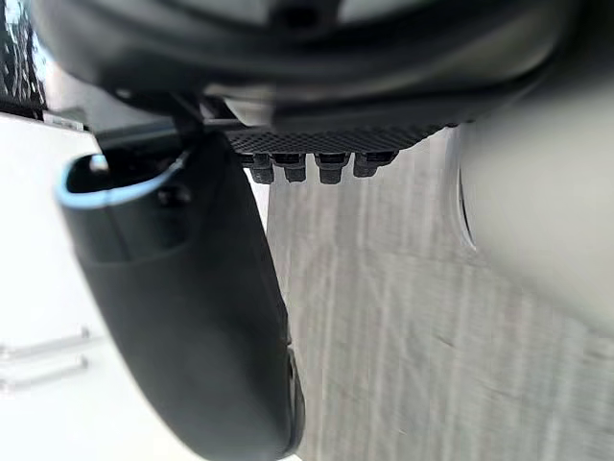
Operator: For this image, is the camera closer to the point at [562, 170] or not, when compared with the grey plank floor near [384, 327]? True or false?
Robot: true
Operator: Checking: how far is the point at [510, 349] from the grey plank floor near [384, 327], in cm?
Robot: 26.0 cm
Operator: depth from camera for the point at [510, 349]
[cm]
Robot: 55.4 cm
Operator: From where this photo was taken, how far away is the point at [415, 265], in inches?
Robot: 26.2 in
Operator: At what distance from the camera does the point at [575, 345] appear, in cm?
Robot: 49.3 cm
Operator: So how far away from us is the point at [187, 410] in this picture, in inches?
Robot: 2.4 in
